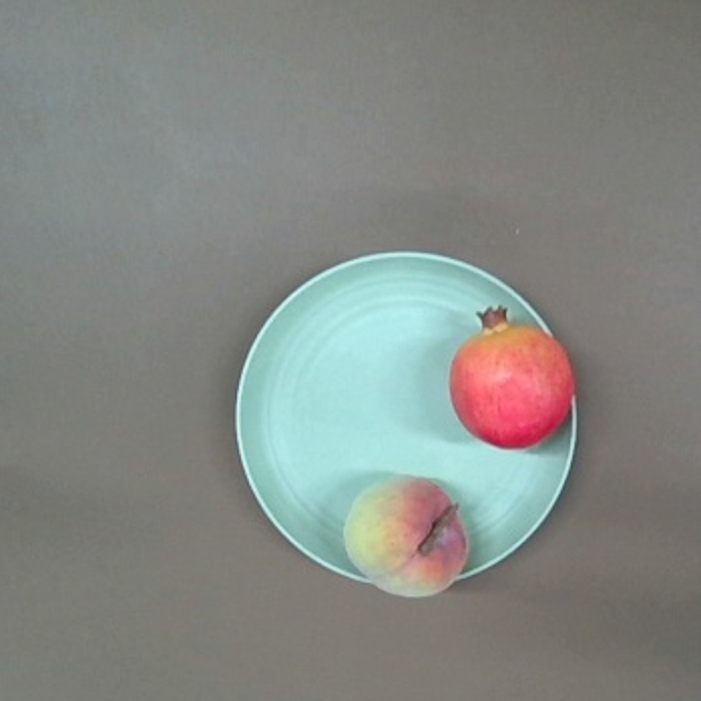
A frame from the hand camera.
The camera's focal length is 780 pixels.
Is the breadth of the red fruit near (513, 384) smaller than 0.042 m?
No
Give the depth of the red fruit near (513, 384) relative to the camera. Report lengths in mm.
456 mm from the camera.
